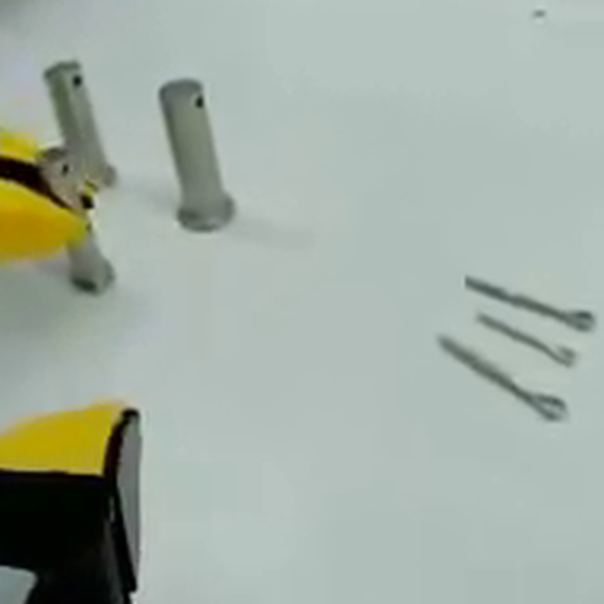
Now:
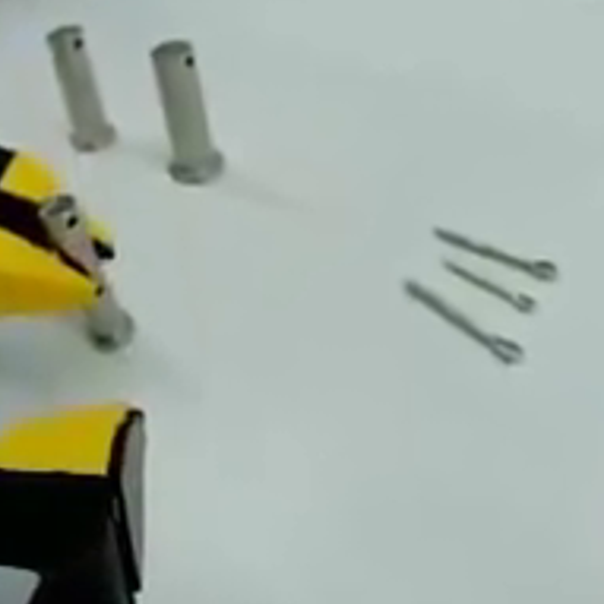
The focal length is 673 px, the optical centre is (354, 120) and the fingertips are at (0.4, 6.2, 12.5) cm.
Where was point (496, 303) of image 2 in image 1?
[536, 356]
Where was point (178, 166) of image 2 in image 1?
[187, 211]
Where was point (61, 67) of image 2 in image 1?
[59, 105]
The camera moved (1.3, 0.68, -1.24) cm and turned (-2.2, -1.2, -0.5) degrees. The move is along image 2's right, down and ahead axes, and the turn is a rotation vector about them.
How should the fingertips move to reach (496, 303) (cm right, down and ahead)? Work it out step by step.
In image 1: (536, 356)
Lens distortion: too large to triangulate
Estimated depth ≈ 23.3 cm
Right of the camera ≈ 5.1 cm
Down from the camera ≈ 6.6 cm
Offset = (right, down, depth) − fingertips = (5.1, 6.6, 23.3) − (0.4, 6.2, 12.5) = (4.7, 0.4, 10.8) cm
Between the fingers? no
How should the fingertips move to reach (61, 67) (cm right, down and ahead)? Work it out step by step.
In image 1: (59, 105)
Lens distortion: too large to triangulate
Estimated depth ≈ 31.5 cm
Right of the camera ≈ -14.7 cm
Down from the camera ≈ -2.7 cm
Offset = (right, down, depth) − fingertips = (-14.7, -2.7, 31.5) − (0.4, 6.2, 12.5) = (-15.1, -8.9, 19.0) cm
Between the fingers? no
